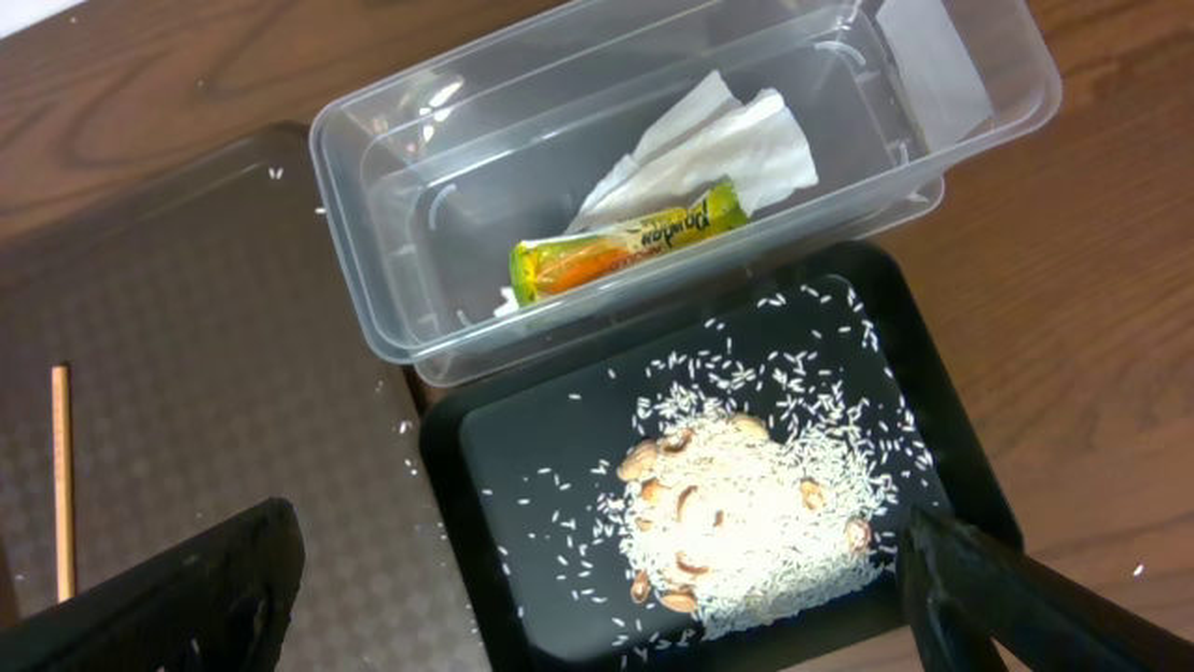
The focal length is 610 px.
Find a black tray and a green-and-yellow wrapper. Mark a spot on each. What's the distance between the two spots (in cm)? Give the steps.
Black tray: pixel (515, 428), depth ≈ 35.6 cm
Green-and-yellow wrapper: pixel (562, 262), depth ≈ 32.9 cm
Offset in the image plane ≈ 9.9 cm
Depth offset = 35.6 - 32.9 = 2.7 cm
Straight-line distance = sqrt(offset in the image plane^2 + depth offset^2) = sqrt(9.9^2 + 2.7^2) = 10.3 cm
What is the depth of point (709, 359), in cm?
35.0
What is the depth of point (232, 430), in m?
0.378
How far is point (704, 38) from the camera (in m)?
0.341
